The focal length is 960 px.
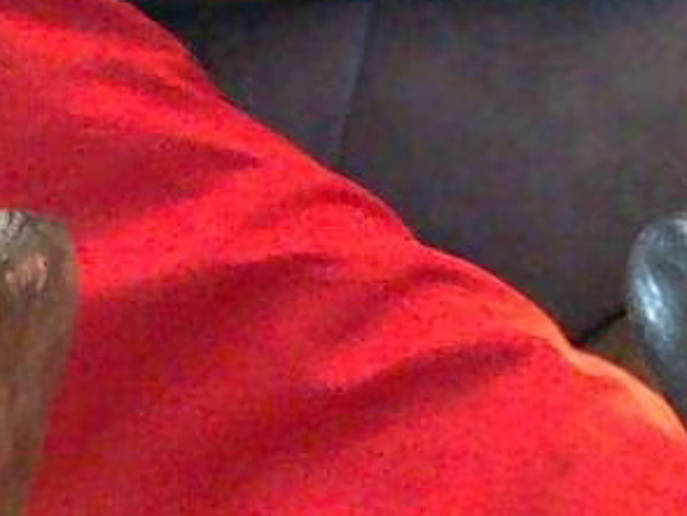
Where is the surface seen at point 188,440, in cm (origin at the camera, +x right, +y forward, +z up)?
(-7.2, 44.0, -8.4)

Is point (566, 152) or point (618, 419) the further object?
point (566, 152)

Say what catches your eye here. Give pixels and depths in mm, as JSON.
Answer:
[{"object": "pillow", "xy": [244, 426], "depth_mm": 439}]

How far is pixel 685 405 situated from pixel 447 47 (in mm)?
488

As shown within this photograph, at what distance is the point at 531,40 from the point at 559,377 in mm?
221

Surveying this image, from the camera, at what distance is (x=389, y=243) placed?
472mm

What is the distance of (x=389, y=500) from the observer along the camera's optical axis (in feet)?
1.382

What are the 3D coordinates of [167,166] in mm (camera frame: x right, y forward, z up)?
(-86, 454, 44)

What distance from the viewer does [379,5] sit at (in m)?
0.556

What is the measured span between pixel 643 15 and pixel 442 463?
0.311 m

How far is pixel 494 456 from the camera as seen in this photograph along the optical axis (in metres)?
0.421

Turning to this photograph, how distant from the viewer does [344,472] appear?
431mm

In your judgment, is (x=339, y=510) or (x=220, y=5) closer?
(x=339, y=510)

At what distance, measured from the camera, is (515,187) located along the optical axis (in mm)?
565

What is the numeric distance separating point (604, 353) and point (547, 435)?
0.179 m

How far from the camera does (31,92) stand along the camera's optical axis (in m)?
0.452

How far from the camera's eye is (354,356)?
1.446 ft
